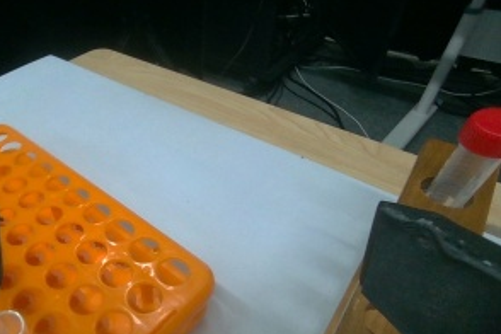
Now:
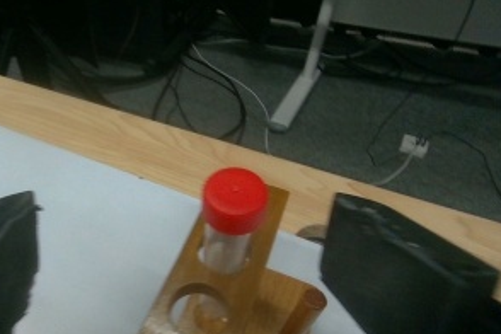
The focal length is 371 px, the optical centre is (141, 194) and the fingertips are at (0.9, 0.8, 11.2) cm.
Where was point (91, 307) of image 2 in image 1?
[271, 252]
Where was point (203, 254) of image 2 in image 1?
[432, 188]
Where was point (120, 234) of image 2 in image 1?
[289, 198]
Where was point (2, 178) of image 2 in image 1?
[176, 141]
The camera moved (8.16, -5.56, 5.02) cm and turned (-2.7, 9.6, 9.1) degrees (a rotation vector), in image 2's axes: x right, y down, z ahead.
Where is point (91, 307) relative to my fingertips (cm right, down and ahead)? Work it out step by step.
Match in image 1: (271, 252)
Lens distortion: small
Corrected for the turn = (271, 252) rotated by (2.7, -9.6, -9.1) degrees = (210, 217)
Shift in x = 210 - 91 = 119 px
Pixels from centre = 210 - 141 = 69 px
Depth = (focal length · move right - pixels from centre · move ahead) / shift = (371 · 8.16 - 69 · 5.02) / 119 = (3027.36 - 346.38) / 119 = 2680.98 / 119 = 22.5 cm
Right of the camera = (x - centre x) · depth / focal length = (91 - 141) · 22.5 / 371 = -3.0 cm
Down from the camera = (y - centre y) · depth / focal length = (307 - 194) · 22.5 / 371 = 6.9 cm
Offset = (right, down, depth) - fingertips = (-3.0, 6.9, 22.5) - (0.9, 0.8, 11.2) = (-3.9, 6.1, 11.3) cm
Is that point where the fingertips would close? no
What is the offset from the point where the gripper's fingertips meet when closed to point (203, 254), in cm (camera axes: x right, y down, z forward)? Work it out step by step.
Match in image 1: (432, 188)
Lens distortion: small
Corrected for the turn = (432, 188) rotated by (2.7, -9.6, -9.1) degrees = (338, 135)
Shift in x = 338 - 203 = 135 px
Pixels from centre = 338 - 141 = 197 px
Depth = (focal length · move right - pixels from centre · move ahead) / shift = (371 · 8.16 - 197 · 5.02) / 135 = (3027.36 - 988.94) / 135 = 2038.42 / 135 = 15.1 cm
Right of the camera = (x - centre x) · depth / focal length = (203 - 141) · 15.1 / 371 = 2.5 cm
Down from the camera = (y - centre y) · depth / focal length = (254 - 194) · 15.1 / 371 = 2.4 cm
Offset = (right, down, depth) - fingertips = (2.5, 2.4, 15.1) - (0.9, 0.8, 11.2) = (1.6, 1.6, 3.9) cm
Is that point where the fingertips would close? no
